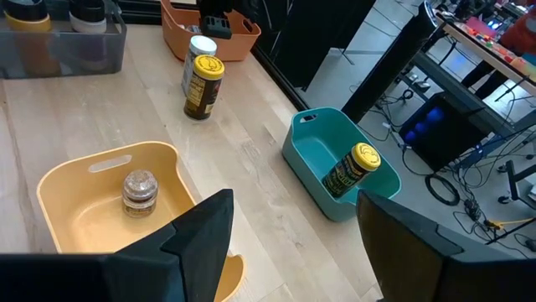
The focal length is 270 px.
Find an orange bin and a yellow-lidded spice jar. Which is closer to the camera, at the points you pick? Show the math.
Orange bin: at (233, 47), depth ≈ 60.4 cm
Yellow-lidded spice jar: at (360, 163), depth ≈ 42.5 cm
Depths: 42.5 < 60.4
Closer: yellow-lidded spice jar
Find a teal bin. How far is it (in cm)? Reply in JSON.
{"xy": [324, 134], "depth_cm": 56.4}
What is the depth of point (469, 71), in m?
3.062
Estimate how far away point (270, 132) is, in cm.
54.5
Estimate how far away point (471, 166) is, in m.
2.556
